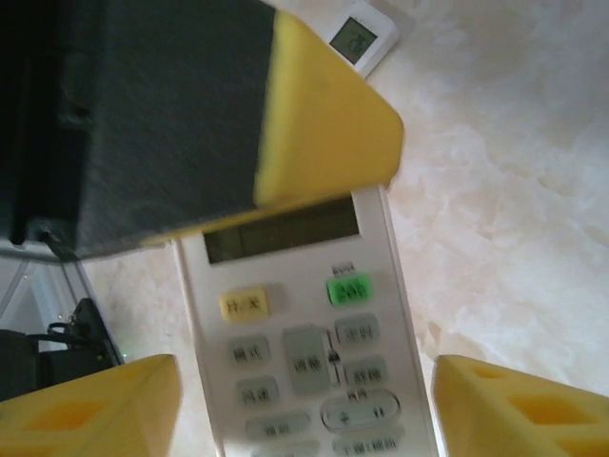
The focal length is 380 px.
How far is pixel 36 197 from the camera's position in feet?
0.256

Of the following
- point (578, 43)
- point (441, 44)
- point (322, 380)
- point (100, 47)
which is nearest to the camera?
point (100, 47)

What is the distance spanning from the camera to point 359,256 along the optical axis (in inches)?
3.31

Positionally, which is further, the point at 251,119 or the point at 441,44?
the point at 441,44

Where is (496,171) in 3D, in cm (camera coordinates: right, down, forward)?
(12.3, -3.9, 23.9)

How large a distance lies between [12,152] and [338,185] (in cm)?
6.4

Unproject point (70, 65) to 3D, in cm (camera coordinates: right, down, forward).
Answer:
(-4.5, -3.3, 7.2)

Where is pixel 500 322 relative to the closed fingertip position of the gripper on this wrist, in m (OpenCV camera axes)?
(0.118, 0.019, 0.131)

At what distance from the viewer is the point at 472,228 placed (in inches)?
9.51

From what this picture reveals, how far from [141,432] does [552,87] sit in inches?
10.77

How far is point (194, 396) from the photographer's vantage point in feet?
1.170

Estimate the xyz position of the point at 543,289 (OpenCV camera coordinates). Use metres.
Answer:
(0.138, 0.033, 0.214)

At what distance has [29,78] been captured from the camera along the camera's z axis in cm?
7.2

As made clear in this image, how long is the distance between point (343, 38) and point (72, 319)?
0.478 metres

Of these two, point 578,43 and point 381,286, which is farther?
point 578,43

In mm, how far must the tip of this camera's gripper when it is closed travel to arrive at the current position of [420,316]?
177

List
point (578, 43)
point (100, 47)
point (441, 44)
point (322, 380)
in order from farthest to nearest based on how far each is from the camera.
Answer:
point (441, 44) > point (578, 43) > point (322, 380) > point (100, 47)

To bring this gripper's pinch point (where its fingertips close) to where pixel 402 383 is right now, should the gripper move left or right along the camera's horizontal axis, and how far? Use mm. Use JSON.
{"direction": "right", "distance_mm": 22}

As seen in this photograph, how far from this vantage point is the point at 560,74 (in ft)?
0.743

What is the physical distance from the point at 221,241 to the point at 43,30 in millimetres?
54

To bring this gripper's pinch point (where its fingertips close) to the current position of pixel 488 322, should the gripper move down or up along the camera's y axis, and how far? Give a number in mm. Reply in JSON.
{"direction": "down", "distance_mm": 20}

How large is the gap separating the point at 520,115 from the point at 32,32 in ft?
0.832

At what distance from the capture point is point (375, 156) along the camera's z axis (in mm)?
82

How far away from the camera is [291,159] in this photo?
6.8 centimetres

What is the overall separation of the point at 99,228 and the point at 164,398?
4.3 cm

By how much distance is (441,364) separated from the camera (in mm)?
89

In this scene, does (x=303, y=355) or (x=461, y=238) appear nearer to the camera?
(x=303, y=355)
